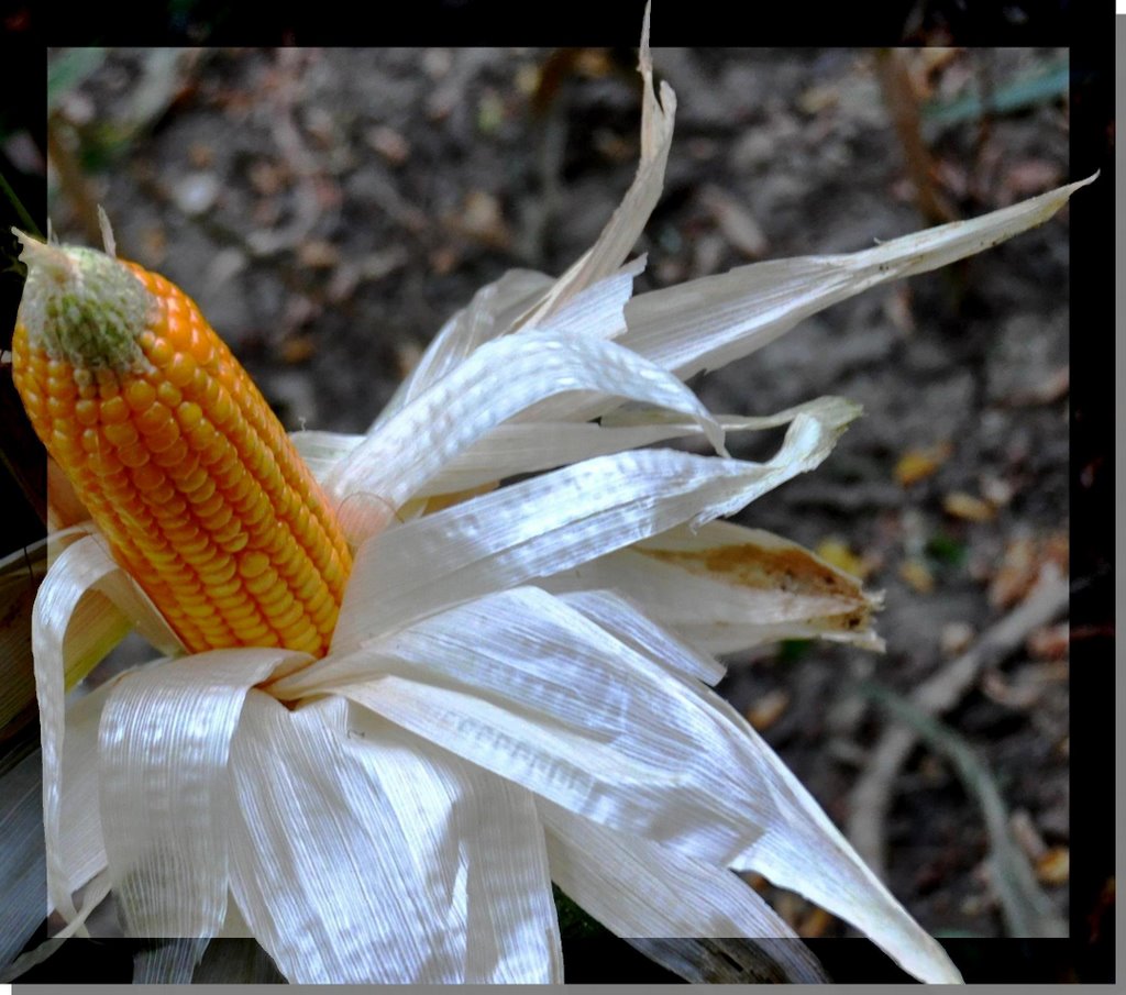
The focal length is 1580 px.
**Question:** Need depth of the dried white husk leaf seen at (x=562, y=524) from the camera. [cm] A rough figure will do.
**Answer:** 37 cm

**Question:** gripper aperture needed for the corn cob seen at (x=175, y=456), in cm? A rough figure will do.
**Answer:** 4 cm

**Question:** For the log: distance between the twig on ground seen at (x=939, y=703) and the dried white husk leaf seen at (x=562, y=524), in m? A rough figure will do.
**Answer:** 0.34 m

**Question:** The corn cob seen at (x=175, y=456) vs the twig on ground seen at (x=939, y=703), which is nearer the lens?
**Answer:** The corn cob

